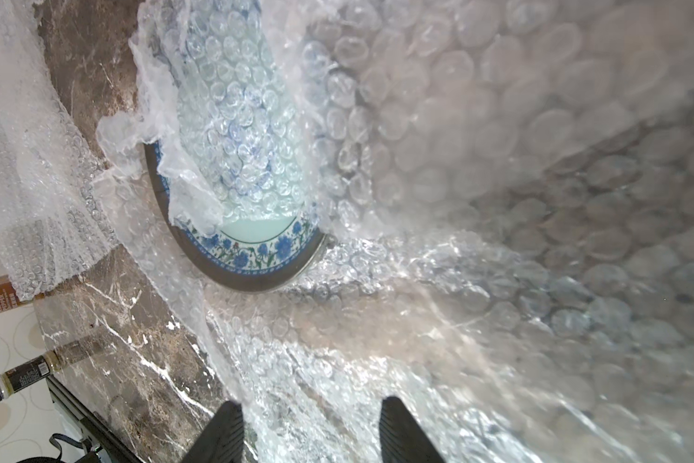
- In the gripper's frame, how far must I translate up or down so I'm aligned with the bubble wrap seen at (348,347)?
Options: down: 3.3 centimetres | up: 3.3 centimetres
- down: 3.3 centimetres
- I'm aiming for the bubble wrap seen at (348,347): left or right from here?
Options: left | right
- right
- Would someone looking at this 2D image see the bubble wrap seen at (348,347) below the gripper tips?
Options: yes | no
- no
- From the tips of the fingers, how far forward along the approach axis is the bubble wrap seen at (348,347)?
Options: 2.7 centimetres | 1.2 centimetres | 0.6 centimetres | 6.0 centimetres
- 6.0 centimetres
